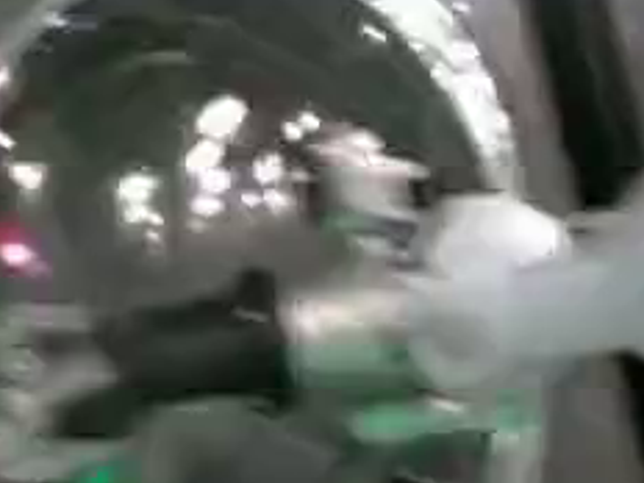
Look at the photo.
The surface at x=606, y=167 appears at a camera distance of eight hundred sixty-five millimetres.
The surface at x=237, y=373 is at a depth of three hundred ninety-two millimetres.
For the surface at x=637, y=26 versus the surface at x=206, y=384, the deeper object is the surface at x=637, y=26.
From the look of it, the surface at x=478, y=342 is four hundred twelve millimetres from the camera.
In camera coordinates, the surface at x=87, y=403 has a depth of three hundred seventy millimetres.
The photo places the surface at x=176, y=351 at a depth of three hundred eighty-four millimetres.
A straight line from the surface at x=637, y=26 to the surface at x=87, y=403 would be six hundred fifty-eight millimetres long.
